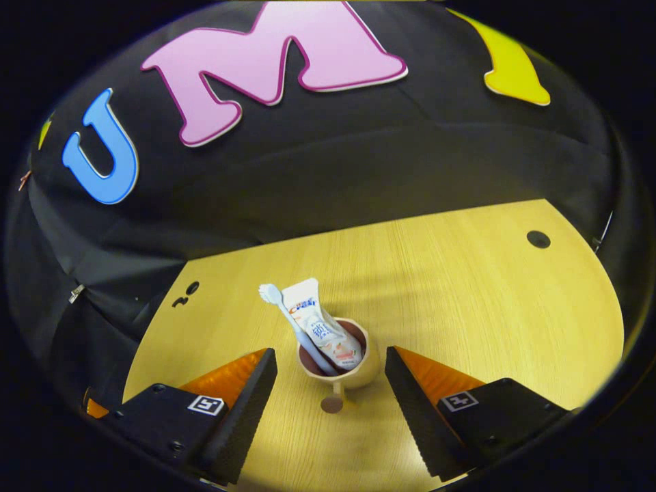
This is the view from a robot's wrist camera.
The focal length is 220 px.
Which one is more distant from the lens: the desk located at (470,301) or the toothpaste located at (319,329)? desk
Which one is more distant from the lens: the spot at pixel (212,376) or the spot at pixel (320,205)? spot at pixel (320,205)
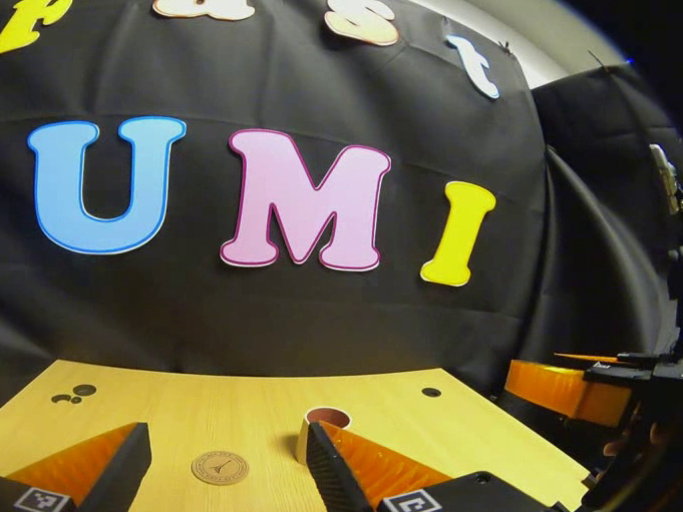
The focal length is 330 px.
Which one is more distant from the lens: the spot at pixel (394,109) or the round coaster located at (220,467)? spot at pixel (394,109)
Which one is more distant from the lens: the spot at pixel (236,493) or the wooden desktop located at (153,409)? wooden desktop located at (153,409)
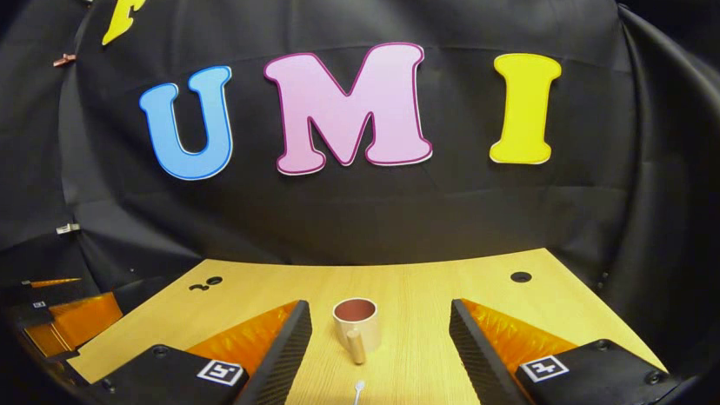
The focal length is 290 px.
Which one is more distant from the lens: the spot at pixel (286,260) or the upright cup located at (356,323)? spot at pixel (286,260)
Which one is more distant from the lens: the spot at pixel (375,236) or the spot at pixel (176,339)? spot at pixel (375,236)
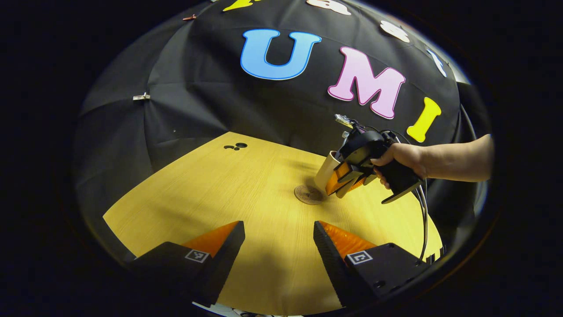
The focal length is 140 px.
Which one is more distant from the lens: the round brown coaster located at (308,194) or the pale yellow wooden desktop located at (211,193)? round brown coaster
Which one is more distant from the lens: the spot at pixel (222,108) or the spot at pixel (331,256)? spot at pixel (222,108)
